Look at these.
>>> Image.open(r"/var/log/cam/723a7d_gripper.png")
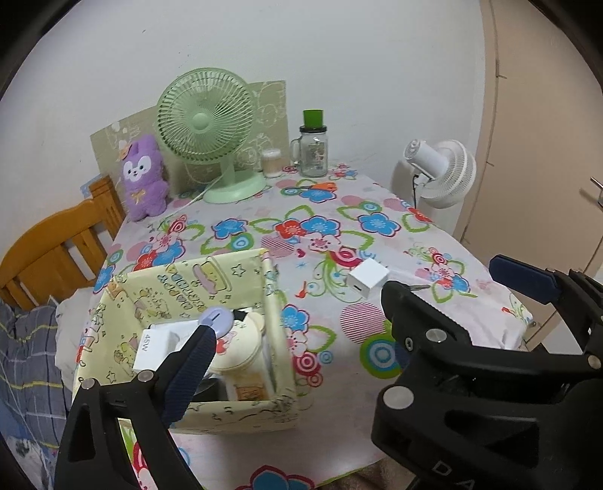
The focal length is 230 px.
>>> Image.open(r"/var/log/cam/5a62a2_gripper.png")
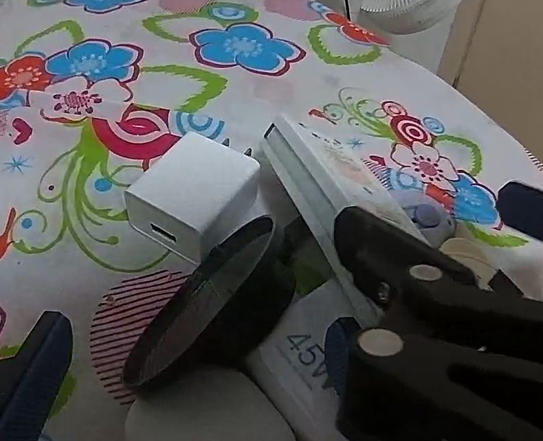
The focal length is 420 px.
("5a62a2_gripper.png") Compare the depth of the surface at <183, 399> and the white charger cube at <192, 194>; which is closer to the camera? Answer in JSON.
{"result": "surface at <183, 399>"}

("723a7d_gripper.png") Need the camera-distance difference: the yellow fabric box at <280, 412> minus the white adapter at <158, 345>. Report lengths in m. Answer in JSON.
{"result_m": -0.093}

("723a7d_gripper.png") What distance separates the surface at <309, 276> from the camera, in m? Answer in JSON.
{"result_m": 0.327}

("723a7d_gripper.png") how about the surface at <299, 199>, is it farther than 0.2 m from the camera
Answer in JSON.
{"result": true}

